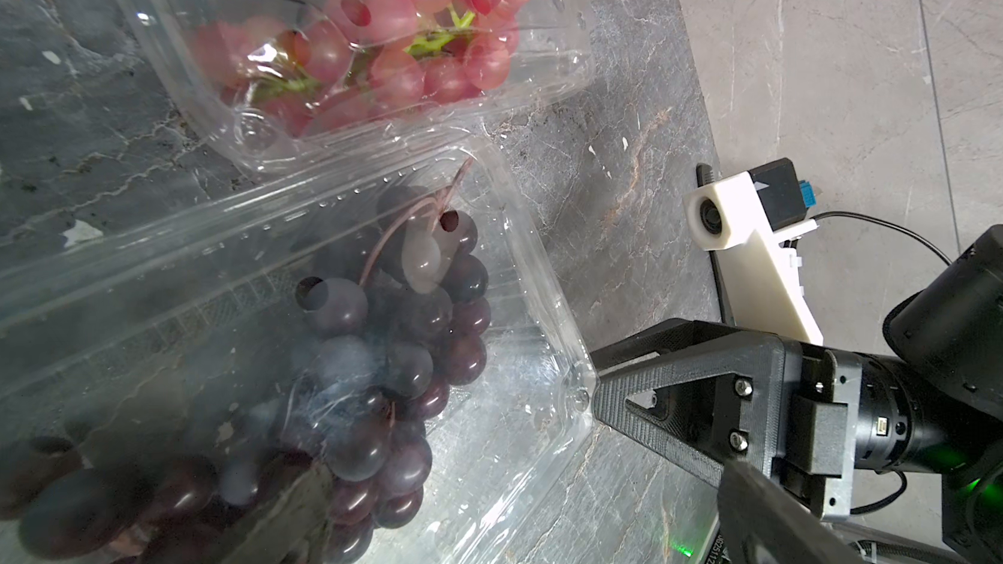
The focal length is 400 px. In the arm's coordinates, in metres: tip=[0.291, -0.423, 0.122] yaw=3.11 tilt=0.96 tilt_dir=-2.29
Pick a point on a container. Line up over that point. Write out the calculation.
Container: pixel (409, 24)
Spot straight below the gripper: (362, 436)
Error right in the image ≈ -0.020 m (as if seen from straight overhead; perspective puts the point's pixel right of the landing spot)
Error up in the image ≈ 0.134 m
Image right, in the arm's axes = (cos(yaw), sin(yaw)) = (cos(3.11), sin(3.11)) = (-1.000, 0.032)
Image up, in the arm's axes = (-sin(yaw), cos(yaw)) = (-0.032, -1.000)
Move = error right * image right + error up * image up = -0.020 * (-1.000, 0.032) + 0.134 * (-0.032, -1.000) = (0.016, -0.135) m
New position = tip + move = (0.291, -0.423) + (0.016, -0.135) = (0.307, -0.558) m
Distance to move = sqrt(0.016^2 + (-0.135)^2) = 0.136 m
Lined up to begin with (within 0.02 m)? 0.136 >= 0.02, so no
